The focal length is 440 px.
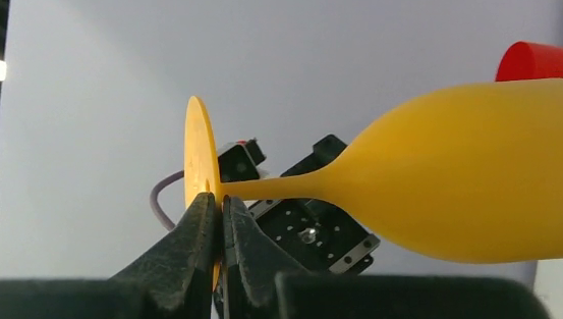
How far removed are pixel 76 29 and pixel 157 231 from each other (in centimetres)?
37.4

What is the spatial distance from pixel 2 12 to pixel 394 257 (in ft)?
8.246

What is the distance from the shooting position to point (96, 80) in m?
0.719

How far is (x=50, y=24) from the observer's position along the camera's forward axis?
0.711m

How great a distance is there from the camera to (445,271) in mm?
752

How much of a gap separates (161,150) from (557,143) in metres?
0.652

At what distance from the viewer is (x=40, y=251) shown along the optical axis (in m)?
0.729

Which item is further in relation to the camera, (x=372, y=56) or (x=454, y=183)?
(x=372, y=56)

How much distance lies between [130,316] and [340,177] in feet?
0.410

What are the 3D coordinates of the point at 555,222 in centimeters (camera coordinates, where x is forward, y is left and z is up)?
(14.4, -8.2, -1.9)

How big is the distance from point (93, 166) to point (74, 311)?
76.0 cm

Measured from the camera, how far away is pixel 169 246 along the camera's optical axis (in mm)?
93

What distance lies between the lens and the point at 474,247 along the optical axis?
147 mm

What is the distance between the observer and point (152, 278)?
7.5 centimetres

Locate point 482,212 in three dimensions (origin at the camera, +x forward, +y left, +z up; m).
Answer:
(0.142, -0.060, -0.016)

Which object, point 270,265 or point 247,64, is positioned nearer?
point 270,265

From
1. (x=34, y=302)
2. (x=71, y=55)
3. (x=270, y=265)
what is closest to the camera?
(x=34, y=302)

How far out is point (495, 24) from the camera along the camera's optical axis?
740 millimetres

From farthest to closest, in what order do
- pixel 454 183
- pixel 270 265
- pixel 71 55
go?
pixel 71 55
pixel 454 183
pixel 270 265

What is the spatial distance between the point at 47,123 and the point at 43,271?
0.847 feet

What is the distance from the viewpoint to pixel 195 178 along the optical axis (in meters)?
0.170

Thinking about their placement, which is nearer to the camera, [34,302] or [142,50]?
[34,302]

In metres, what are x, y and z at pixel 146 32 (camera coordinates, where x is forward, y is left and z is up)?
(0.718, 0.228, 0.215)
